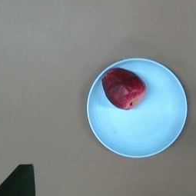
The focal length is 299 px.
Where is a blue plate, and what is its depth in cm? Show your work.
Position in the image: (146, 129)
Opposite edges: (87, 107), (187, 107)
Span in pixels = 187 - 87 = 100 px
Real span ≈ 20.0 cm
Depth = focal length * real span / span in pixels = 299 * 20.0 / 100 = 59.8 cm
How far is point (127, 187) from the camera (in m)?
0.63
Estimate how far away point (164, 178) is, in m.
0.63
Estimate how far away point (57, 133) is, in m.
0.62
